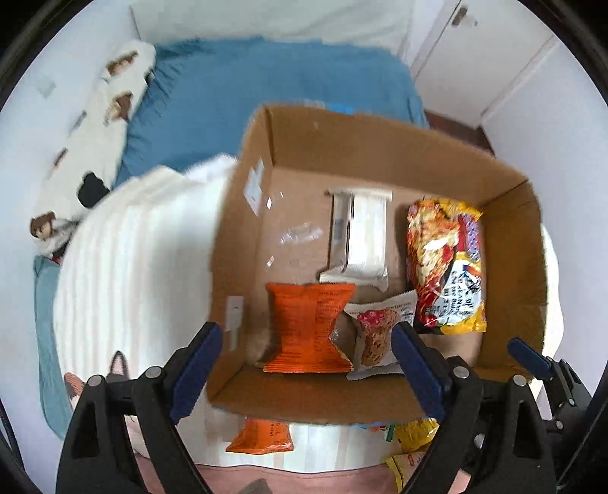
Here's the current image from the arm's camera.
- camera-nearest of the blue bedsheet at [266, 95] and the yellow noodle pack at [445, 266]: yellow noodle pack
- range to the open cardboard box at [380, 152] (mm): 222
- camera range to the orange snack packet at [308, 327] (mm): 207
